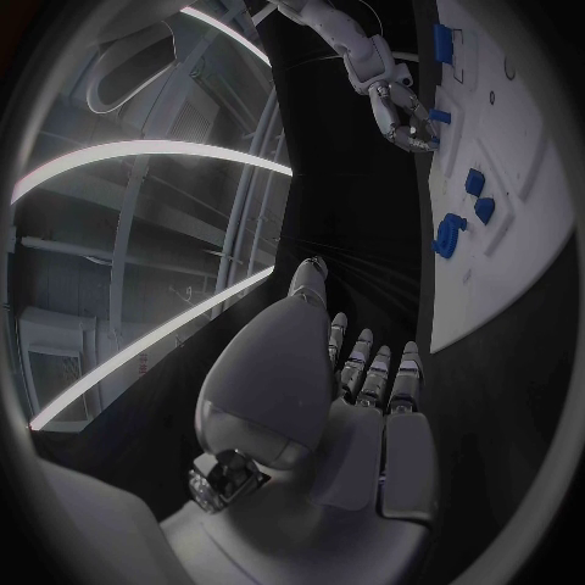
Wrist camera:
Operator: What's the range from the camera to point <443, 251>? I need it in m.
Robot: 0.182 m.
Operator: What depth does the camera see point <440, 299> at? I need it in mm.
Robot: 194 mm.
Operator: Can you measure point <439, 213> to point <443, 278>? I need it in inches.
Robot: 4.3 in.
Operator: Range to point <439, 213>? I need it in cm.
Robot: 22.2 cm.
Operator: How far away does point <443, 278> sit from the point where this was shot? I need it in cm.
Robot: 19.3 cm.
